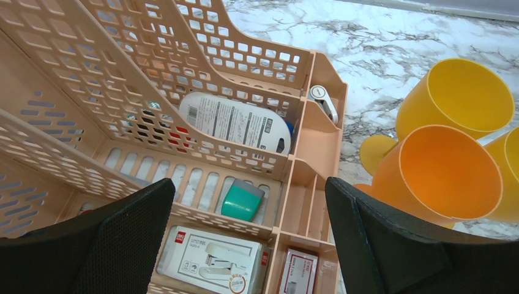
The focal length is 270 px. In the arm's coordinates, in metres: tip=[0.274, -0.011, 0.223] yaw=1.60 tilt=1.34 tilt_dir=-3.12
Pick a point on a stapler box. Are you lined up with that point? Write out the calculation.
Stapler box: pixel (218, 263)
Going straight down, the gripper lands at: (246, 228)
Gap right in the image ≈ -0.027 m
Gap up in the image ≈ -0.031 m
Image right, in the arm's axes = (cos(yaw), sin(yaw)) = (cos(1.60), sin(1.60)) = (-0.029, 1.000)
Image up, in the arm's axes = (-sin(yaw), cos(yaw)) = (-1.000, -0.029)
Move = gap right · image right + gap up · image up = -0.027 · (-0.029, 1.000) + (-0.031) · (-1.000, -0.029) = (0.032, -0.026) m
Target = tip + move = (0.274, -0.011) + (0.032, -0.026) = (0.306, -0.037) m
Distance to move = √(0.032² + (-0.026)²) = 0.041 m
Lined up (within 0.02 m)? 0.041 ≥ 0.02, so no
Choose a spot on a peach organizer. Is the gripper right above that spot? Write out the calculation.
Peach organizer: pixel (105, 61)
Going straight down, the gripper lands at: (246, 228)
Gap right in the image ≈ -0.117 m
Gap up in the image ≈ 0.107 m
Image right, in the arm's axes = (cos(yaw), sin(yaw)) = (cos(1.60), sin(1.60)) = (-0.029, 1.000)
Image up, in the arm's axes = (-sin(yaw), cos(yaw)) = (-1.000, -0.029)
Move = gap right · image right + gap up · image up = -0.117 · (-0.029, 1.000) + 0.107 · (-1.000, -0.029) = (-0.104, -0.120) m
Target = tip + move = (0.274, -0.011) + (-0.104, -0.120) = (0.170, -0.131) m
Distance to move = √((-0.104)² + (-0.120)²) = 0.159 m
Lined up (within 0.02 m)? 0.159 ≥ 0.02, so no
